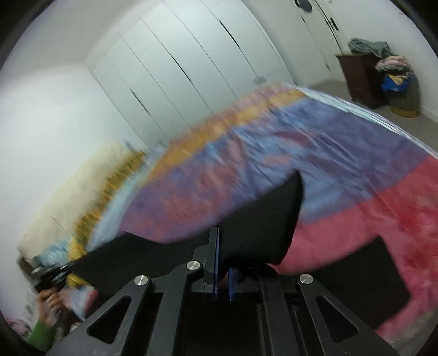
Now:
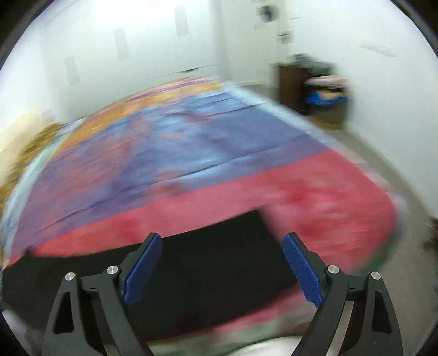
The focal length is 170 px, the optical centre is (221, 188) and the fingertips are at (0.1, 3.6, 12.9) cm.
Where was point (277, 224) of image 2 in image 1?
[394, 252]
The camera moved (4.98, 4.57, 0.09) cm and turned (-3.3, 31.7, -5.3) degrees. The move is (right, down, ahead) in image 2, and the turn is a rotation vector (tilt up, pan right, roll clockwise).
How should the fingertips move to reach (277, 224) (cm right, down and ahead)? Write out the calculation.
In image 1: (394, 252)
Lens distortion: too large to triangulate
Depth by eye ≈ 23.4 cm
Right of the camera ≈ 8.1 cm
Down from the camera ≈ 5.2 cm
From the fingertips = (right, down, depth) - fingertips = (8.1, 5.2, 23.4) - (0.1, 3.6, 12.9) = (8.0, 1.6, 10.5) cm
Between the fingers? no
